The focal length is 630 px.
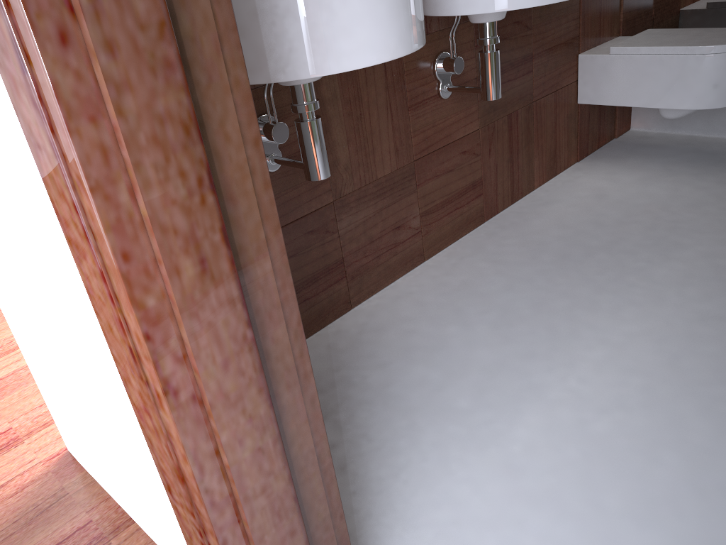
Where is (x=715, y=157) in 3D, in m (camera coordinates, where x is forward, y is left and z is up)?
(2.31, -1.30, 0.42)

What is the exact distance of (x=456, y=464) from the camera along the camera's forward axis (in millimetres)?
1169

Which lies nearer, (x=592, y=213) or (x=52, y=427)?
(x=52, y=427)

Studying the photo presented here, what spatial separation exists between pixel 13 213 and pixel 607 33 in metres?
2.25

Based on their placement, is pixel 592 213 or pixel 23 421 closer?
pixel 23 421

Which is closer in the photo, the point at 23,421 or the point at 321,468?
the point at 321,468

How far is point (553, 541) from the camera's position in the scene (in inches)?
39.3

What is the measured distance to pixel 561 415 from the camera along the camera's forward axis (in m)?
1.24

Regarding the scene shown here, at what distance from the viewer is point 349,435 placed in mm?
1280

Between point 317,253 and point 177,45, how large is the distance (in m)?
1.12

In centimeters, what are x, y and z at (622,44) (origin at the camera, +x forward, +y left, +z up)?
(218, -90, 79)

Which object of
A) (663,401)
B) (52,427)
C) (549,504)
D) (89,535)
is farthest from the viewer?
(52,427)

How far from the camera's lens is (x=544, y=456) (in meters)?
1.16

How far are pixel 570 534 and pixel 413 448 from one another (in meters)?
0.33

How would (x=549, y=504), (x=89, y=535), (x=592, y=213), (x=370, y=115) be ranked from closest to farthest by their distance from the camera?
(x=549, y=504) → (x=89, y=535) → (x=370, y=115) → (x=592, y=213)

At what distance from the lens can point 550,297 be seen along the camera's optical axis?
1629mm

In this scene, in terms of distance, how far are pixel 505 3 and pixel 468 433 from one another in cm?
91

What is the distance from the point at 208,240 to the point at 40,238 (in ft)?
1.24

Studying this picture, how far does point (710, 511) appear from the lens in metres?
1.01

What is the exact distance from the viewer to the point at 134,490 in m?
1.03

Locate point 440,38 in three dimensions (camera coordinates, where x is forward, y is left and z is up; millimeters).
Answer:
(1713, -212, 637)

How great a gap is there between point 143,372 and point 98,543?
757 millimetres

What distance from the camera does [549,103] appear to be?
221cm
